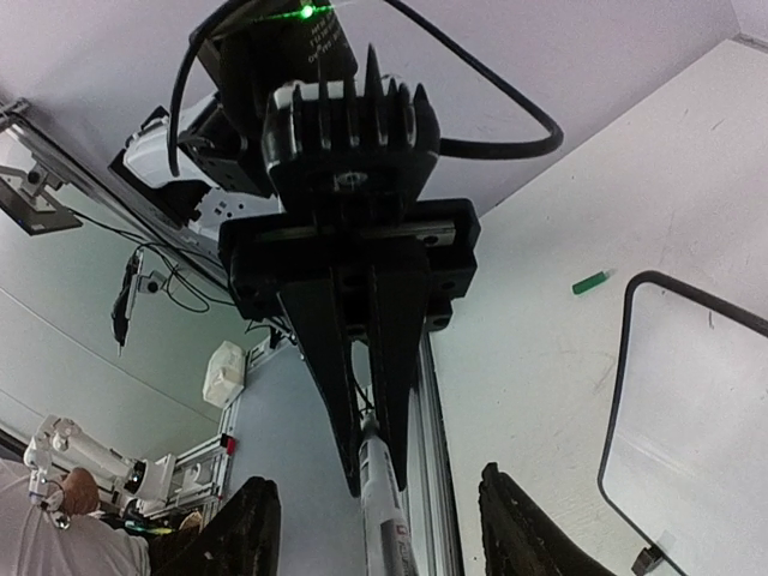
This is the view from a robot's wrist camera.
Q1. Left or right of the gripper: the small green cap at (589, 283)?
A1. right

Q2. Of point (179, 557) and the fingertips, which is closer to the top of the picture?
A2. the fingertips

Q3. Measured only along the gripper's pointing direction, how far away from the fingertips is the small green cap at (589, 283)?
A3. 0.328 m

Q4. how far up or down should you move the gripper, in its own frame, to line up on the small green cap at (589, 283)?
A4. down by 0.099 m

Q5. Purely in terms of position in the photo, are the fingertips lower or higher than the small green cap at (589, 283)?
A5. lower

